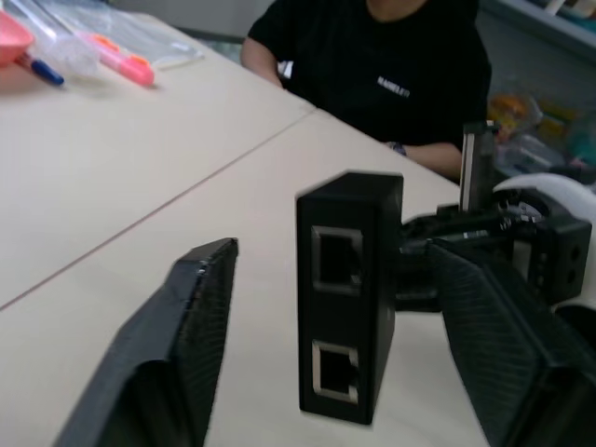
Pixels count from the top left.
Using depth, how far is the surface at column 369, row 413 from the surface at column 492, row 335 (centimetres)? around 4.6 cm
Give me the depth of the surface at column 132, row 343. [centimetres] around 6.2 cm
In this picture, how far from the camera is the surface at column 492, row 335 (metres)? around 0.068 m
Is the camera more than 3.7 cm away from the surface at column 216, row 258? yes
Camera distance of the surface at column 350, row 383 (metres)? around 0.098 m
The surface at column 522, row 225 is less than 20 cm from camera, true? yes
